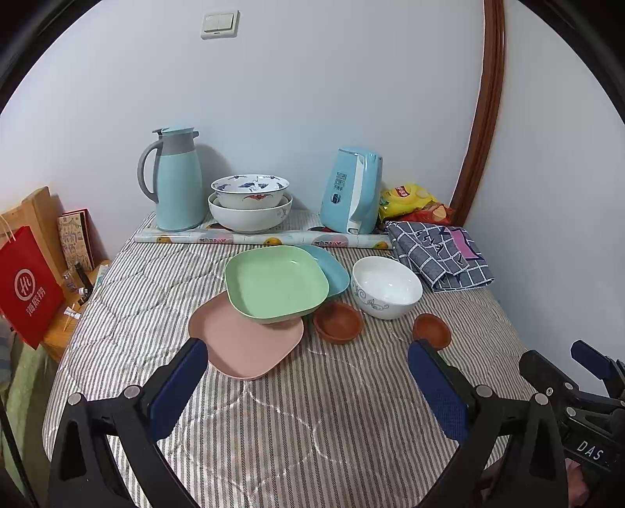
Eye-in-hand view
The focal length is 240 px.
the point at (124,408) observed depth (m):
0.052
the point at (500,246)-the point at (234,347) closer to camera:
point at (234,347)
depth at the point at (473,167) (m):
0.602
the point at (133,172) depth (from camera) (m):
0.506
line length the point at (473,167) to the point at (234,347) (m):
0.840
